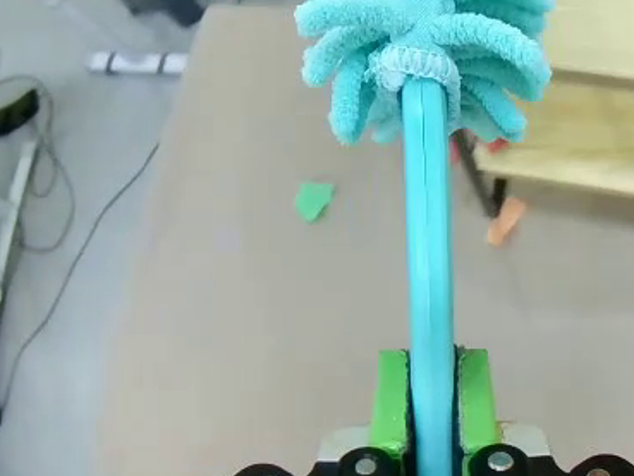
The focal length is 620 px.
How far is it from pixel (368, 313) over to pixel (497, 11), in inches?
19.3
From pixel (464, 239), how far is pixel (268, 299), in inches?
8.3
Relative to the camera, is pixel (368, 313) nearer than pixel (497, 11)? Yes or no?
no
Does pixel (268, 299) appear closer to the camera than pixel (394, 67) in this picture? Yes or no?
no
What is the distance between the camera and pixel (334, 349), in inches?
24.0
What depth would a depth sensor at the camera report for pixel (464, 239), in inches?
22.9
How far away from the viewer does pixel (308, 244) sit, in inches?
25.2
